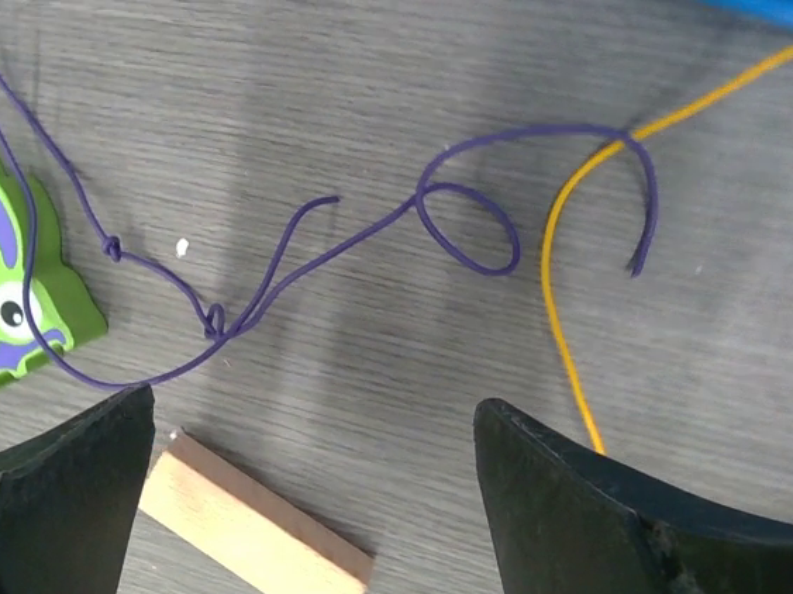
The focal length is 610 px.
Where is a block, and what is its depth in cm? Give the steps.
Position in the image: (206, 500)
Endpoints: (230, 571), (280, 497)
Apparent size = sqrt((280 - 230)^2 + (571 - 497)^2) = 89 px
Physical size ≈ 2.8 cm
Distance = focal length * physical size / apparent size = 610 * 2.8 / 89 = 19.2 cm
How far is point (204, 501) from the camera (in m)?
0.187
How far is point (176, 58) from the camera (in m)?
0.169
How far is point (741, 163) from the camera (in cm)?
14.5
